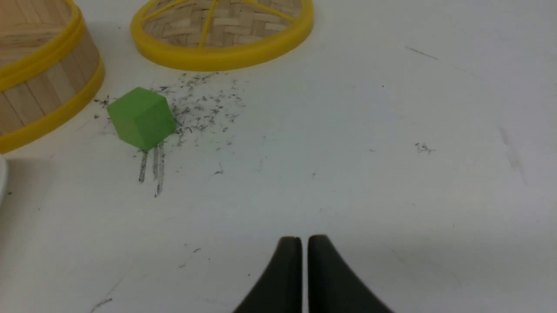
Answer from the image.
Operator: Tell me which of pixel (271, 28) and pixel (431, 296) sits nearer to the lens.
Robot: pixel (431, 296)
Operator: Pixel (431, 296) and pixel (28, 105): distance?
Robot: around 341 mm
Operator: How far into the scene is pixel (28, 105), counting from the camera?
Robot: around 334 mm
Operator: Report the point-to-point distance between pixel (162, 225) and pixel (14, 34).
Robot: around 339 mm
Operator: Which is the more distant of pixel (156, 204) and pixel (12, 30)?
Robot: pixel (12, 30)
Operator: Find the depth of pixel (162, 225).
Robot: around 271 mm
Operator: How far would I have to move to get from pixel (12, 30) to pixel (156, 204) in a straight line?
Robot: around 329 mm
